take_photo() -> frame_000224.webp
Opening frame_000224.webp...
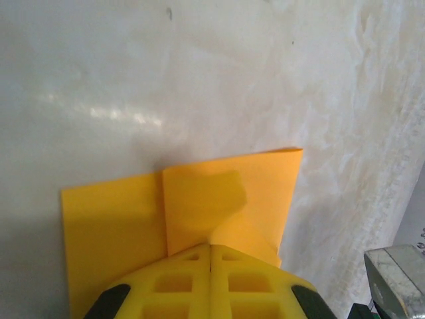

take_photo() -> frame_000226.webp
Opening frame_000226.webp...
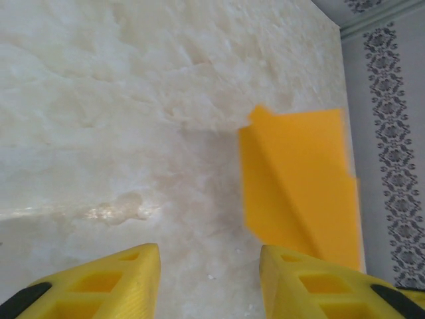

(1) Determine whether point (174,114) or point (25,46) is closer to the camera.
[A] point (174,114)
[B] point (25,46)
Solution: [B] point (25,46)
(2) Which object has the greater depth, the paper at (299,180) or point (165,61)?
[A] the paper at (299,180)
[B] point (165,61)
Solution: [B] point (165,61)
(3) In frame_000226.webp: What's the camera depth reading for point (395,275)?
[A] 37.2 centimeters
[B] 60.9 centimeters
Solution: [B] 60.9 centimeters
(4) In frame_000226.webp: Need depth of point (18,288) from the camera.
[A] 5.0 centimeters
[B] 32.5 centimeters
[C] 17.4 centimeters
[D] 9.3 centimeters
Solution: [C] 17.4 centimeters
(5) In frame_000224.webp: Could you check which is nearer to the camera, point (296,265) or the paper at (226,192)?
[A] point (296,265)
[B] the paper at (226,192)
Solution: [B] the paper at (226,192)
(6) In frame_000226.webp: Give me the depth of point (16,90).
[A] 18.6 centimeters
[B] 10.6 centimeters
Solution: [A] 18.6 centimeters
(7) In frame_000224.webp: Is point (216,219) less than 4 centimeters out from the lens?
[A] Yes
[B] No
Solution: [B] No
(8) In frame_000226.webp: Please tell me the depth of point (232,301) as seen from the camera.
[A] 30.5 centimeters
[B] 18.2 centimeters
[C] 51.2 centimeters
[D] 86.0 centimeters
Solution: [A] 30.5 centimeters
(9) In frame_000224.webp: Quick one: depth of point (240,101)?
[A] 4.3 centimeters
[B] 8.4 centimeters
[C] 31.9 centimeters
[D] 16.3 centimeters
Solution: [B] 8.4 centimeters
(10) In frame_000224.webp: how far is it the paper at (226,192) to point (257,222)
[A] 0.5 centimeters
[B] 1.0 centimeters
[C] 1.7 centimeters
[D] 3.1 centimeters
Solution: [D] 3.1 centimeters
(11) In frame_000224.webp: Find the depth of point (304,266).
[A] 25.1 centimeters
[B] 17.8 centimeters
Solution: [B] 17.8 centimeters
